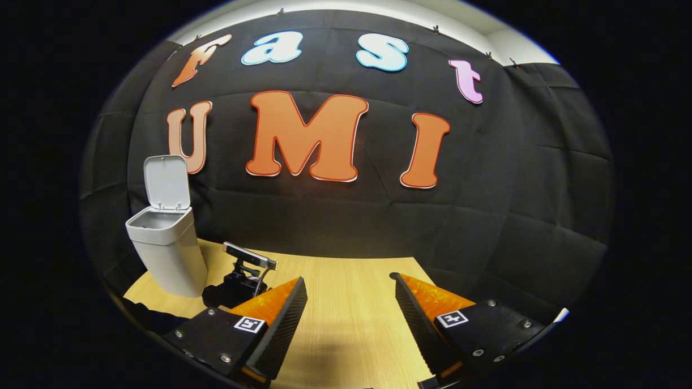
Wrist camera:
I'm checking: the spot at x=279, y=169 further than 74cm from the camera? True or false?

False.

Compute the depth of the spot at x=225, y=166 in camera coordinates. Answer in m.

Approx. 0.556m.

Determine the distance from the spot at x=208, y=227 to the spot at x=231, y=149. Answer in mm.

Approx. 427mm.

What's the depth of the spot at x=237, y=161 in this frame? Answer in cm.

Approx. 55.5cm.

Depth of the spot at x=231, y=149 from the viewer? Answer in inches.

Approx. 21.1in.

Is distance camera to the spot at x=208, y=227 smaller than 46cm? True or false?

False.

